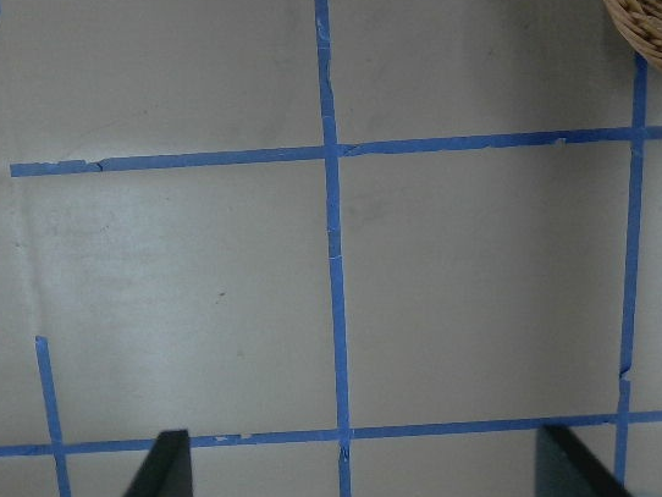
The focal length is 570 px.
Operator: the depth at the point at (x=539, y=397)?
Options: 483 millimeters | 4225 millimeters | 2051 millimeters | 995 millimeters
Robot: 483 millimeters
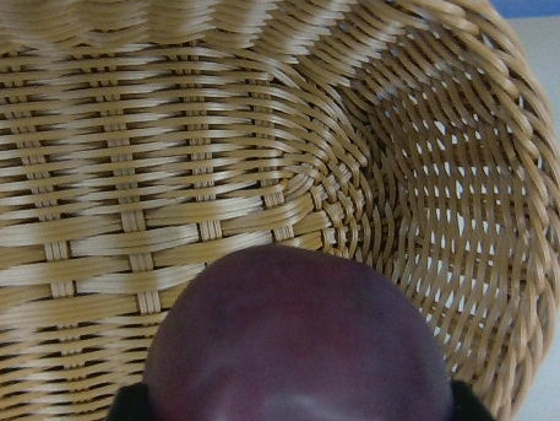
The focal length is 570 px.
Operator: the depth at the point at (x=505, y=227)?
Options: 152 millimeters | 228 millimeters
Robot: 228 millimeters
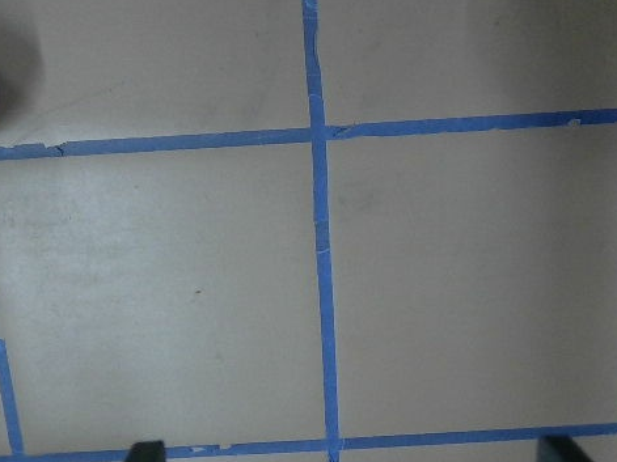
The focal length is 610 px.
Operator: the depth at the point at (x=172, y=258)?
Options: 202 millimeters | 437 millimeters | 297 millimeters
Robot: 437 millimeters
